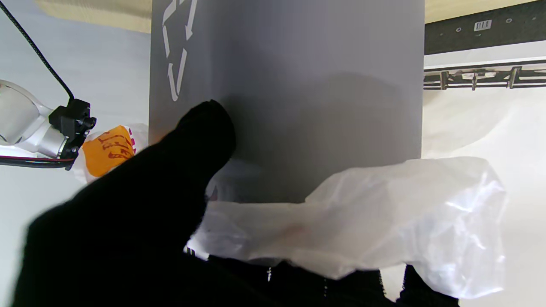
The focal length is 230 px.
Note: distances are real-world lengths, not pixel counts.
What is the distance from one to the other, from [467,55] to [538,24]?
0.318 feet

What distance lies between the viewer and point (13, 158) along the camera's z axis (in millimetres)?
322

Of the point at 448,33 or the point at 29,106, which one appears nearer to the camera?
the point at 29,106

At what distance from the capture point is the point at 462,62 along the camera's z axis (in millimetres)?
431

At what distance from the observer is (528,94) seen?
0.357 m

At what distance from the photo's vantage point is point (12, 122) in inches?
12.26

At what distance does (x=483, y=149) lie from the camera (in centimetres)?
39.7

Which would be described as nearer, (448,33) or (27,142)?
(27,142)

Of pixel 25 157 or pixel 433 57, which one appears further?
pixel 433 57

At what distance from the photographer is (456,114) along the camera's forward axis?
0.433 m

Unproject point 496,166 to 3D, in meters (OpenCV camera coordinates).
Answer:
(0.376, 0.022, 0.381)

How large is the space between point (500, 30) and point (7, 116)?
0.764 meters

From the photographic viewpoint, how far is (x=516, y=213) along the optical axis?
35.8 centimetres

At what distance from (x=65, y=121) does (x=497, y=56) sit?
2.263 feet

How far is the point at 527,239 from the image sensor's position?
0.345m

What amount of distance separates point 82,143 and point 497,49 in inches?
27.54

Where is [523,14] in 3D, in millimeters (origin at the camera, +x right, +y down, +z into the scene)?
(407, -226, 362)
